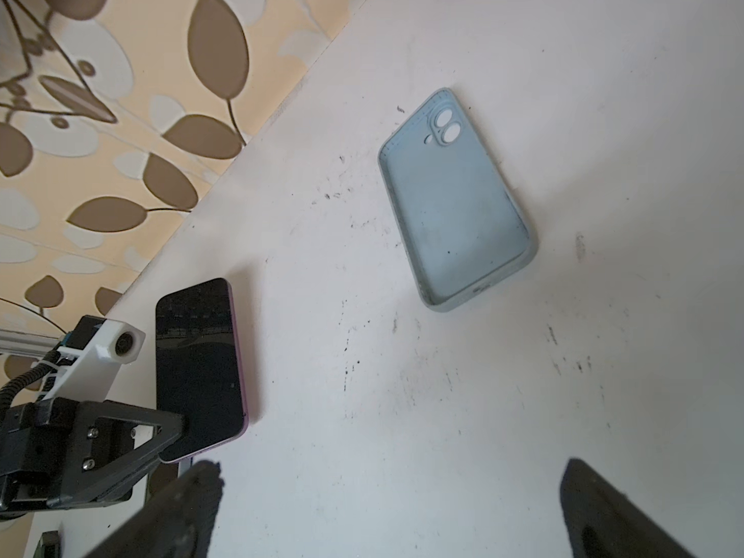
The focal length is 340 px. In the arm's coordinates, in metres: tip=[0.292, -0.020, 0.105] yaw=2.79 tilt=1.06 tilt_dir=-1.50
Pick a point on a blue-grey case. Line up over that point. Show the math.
Blue-grey case: at (469, 241)
Where the gripper would land: (504, 471)
Offset right in the image ≈ -0.001 m
Offset up in the image ≈ 0.120 m
Image right, in the arm's axes = (cos(yaw), sin(yaw)) = (cos(2.79), sin(2.79)) = (-0.939, 0.344)
Image up, in the arm's axes = (-sin(yaw), cos(yaw)) = (-0.344, -0.939)
Move = offset right × image right + offset up × image up = -0.001 × (-0.939, 0.344) + 0.120 × (-0.344, -0.939) = (-0.040, -0.113) m
Goal = tip + move = (0.292, -0.020) + (-0.040, -0.113) = (0.252, -0.133) m
Distance to move = √((-0.040)² + (-0.113)²) = 0.120 m
Lined up before the move (within 0.02 m)? 0.120 ≥ 0.02, so no
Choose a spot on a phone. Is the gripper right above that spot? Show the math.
Phone: at (198, 351)
Where the gripper would land: (504, 471)
Offset right in the image ≈ -0.263 m
Offset up in the image ≈ 0.092 m
Image right, in the arm's axes = (cos(yaw), sin(yaw)) = (cos(2.79), sin(2.79)) = (-0.939, 0.344)
Image up, in the arm's axes = (-sin(yaw), cos(yaw)) = (-0.344, -0.939)
Move = offset right × image right + offset up × image up = -0.263 × (-0.939, 0.344) + 0.092 × (-0.344, -0.939) = (0.215, -0.177) m
Goal = tip + move = (0.292, -0.020) + (0.215, -0.177) = (0.507, -0.197) m
Distance to move = √(0.215² + (-0.177)²) = 0.278 m
Lined up (within 0.02 m)? 0.278 ≥ 0.02, so no
